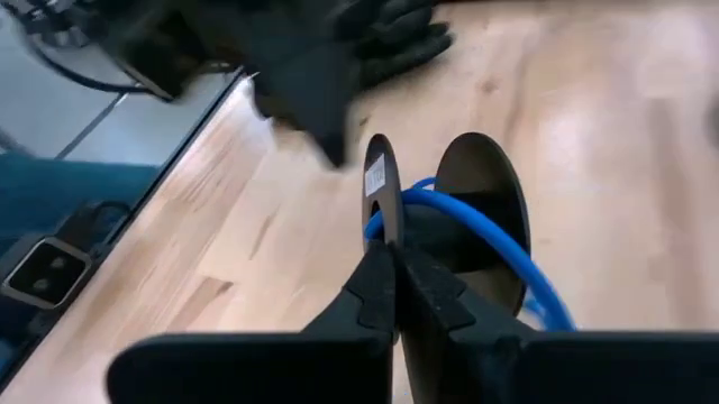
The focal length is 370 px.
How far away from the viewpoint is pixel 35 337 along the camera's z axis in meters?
0.283

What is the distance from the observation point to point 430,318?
0.222 ft

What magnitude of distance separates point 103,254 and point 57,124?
2339 millimetres

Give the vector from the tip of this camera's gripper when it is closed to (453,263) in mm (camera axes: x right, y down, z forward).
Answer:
(21, 2, 11)

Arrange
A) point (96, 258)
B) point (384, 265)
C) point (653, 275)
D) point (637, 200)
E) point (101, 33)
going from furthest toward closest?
point (96, 258) > point (637, 200) > point (653, 275) > point (101, 33) > point (384, 265)

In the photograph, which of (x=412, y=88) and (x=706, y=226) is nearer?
(x=706, y=226)

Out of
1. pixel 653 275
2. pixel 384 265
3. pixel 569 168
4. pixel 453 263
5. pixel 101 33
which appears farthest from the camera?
pixel 569 168

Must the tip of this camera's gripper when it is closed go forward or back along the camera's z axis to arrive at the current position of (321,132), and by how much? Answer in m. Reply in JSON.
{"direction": "forward", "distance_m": 0.030}

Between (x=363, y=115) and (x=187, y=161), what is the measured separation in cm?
18.6

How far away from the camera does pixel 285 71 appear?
0.140m

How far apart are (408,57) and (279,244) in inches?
8.35

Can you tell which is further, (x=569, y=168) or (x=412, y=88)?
(x=412, y=88)

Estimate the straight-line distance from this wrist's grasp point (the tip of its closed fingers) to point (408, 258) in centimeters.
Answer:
1.8

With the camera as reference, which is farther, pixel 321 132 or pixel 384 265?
pixel 321 132

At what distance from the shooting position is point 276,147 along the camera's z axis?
13.75 inches

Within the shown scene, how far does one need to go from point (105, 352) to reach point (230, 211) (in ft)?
0.444

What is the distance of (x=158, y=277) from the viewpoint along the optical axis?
28.9 centimetres

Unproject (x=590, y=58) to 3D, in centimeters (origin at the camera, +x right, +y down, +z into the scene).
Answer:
(20.6, -12.5, 31.9)

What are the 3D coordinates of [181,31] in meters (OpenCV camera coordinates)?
(-0.089, -0.085, 0.181)

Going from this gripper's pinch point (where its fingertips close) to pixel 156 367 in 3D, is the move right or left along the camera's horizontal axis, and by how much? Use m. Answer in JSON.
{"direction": "left", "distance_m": 0.030}

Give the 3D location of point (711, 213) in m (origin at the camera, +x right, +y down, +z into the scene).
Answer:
(0.213, 0.008, 0.217)

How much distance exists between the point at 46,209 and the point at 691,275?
0.897m

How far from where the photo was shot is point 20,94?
2.417m

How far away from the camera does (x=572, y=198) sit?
0.804 feet

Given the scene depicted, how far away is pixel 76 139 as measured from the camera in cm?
192.2

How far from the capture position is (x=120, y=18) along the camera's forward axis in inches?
6.54
